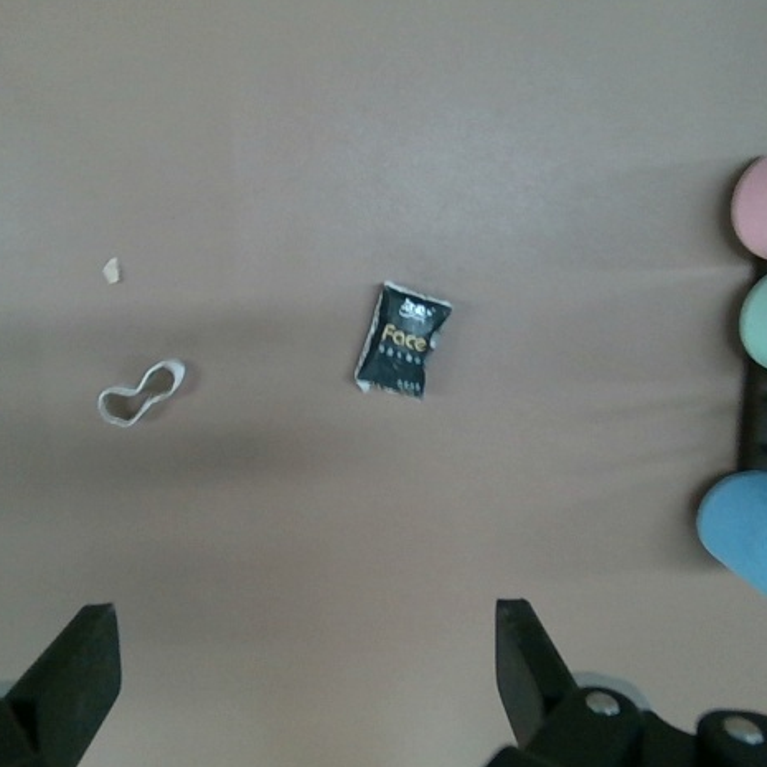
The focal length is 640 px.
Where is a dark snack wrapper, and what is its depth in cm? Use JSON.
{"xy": [406, 319], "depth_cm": 46.7}
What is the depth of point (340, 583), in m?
0.52
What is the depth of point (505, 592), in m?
0.52
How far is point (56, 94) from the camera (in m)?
0.44
